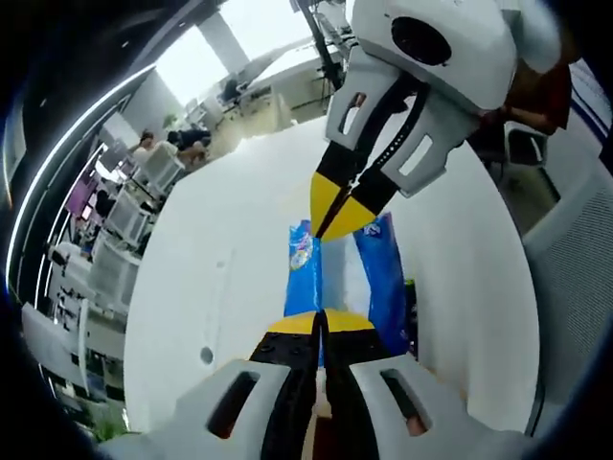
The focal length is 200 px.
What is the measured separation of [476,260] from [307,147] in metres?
0.481

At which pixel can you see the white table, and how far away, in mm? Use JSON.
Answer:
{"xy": [211, 287], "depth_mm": 398}

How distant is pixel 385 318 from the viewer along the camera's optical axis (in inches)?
4.59

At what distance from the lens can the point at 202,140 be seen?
2947 millimetres

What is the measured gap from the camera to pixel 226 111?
3.673m

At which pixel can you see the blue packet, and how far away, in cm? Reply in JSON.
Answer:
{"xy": [383, 278], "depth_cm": 13.2}

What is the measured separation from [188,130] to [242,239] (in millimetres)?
3341

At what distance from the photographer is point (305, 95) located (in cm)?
244.1

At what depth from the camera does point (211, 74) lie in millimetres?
3318

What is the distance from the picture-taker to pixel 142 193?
2543 mm

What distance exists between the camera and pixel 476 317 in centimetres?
19.1

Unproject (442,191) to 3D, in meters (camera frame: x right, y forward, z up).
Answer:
(0.230, 0.315, 0.056)

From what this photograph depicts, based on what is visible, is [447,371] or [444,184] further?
[444,184]

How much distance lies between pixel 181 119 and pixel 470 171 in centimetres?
474.5

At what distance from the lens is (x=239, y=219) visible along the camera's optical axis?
0.478 meters

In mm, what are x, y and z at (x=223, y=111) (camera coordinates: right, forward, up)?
(-2024, 3668, 2426)

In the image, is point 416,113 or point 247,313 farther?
point 247,313

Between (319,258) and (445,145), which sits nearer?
(445,145)

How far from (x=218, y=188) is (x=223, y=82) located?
440.8 centimetres
